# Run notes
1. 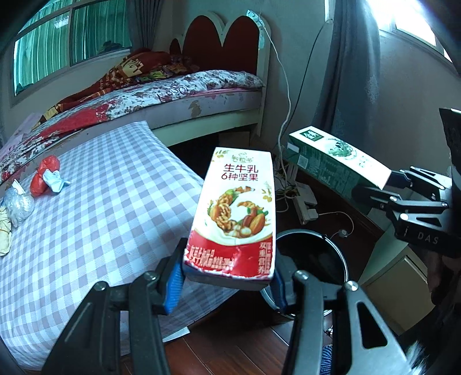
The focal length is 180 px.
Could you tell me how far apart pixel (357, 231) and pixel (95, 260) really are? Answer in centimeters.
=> ~98 cm
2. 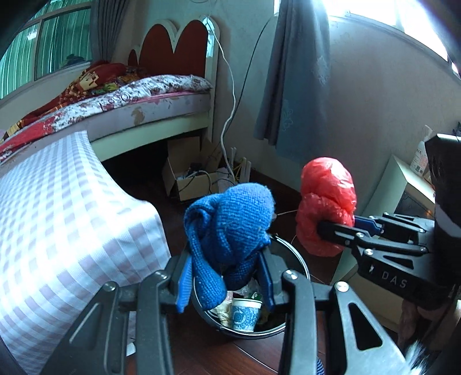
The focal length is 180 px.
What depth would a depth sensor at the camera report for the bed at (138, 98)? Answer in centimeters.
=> ~59 cm
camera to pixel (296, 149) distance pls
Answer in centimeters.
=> ~55 cm
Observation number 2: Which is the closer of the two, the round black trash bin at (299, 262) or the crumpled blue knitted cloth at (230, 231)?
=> the crumpled blue knitted cloth
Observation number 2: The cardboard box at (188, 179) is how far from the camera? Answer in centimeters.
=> ~78 cm
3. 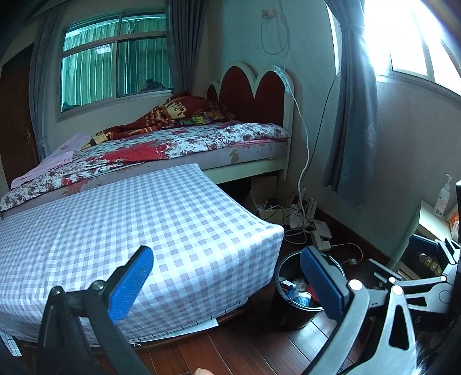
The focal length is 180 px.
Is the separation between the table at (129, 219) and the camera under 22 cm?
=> nope
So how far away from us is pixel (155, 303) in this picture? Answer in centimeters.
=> ~26 cm
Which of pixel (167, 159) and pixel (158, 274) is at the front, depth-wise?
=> pixel (158, 274)
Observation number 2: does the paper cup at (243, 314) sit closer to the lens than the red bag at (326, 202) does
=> nope
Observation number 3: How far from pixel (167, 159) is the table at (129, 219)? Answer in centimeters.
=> ~42 cm
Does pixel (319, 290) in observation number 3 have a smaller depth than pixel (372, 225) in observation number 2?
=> yep
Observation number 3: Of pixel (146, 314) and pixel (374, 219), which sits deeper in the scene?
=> pixel (374, 219)
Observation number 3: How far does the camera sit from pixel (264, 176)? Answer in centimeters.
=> ~118 cm
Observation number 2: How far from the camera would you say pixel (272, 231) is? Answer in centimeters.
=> ~72 cm
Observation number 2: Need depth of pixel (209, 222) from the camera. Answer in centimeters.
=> ~10 cm
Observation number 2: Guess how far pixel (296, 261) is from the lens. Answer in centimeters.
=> ~34 cm
